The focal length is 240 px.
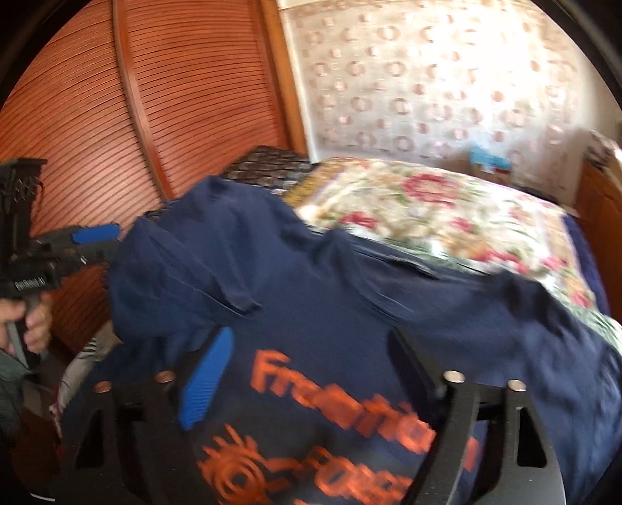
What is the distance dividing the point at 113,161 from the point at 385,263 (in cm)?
82.0

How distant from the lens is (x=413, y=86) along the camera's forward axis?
1.282m

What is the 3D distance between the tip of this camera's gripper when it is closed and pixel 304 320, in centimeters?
10.8

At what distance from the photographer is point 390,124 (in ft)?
5.210

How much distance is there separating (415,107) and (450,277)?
5.781 feet

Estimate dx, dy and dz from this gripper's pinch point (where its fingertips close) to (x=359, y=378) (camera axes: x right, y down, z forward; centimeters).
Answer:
(3.8, 5.3, 4.6)

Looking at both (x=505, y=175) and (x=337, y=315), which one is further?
(x=505, y=175)

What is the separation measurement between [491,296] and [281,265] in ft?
0.754

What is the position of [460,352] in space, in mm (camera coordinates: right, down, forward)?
(128, 74, 169)

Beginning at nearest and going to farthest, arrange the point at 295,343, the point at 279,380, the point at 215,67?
the point at 279,380, the point at 295,343, the point at 215,67

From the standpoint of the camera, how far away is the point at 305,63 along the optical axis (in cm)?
151.3

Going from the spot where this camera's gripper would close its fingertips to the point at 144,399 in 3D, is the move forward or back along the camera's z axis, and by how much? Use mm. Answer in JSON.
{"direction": "back", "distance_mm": 73}

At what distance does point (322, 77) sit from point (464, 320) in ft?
6.924

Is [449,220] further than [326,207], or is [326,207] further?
[326,207]

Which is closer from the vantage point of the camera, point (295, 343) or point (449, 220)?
point (295, 343)

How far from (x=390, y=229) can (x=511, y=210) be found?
60.3 centimetres

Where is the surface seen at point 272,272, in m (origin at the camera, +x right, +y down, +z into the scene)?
(-0.040, 0.007, 0.257)

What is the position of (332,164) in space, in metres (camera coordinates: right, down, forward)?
(0.115, -0.528, 1.199)

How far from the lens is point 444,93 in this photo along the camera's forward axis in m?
1.191

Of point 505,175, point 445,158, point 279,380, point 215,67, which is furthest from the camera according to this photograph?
point 445,158

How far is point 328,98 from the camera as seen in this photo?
1.686 metres

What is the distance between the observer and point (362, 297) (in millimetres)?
243

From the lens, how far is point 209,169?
0.833 m

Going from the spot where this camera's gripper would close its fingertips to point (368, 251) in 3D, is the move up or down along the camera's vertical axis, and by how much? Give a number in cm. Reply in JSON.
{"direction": "up", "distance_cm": 5.3}

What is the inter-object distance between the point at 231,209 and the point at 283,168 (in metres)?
0.106

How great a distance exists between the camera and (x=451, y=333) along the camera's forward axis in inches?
7.36

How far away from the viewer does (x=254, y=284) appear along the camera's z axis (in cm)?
24.7
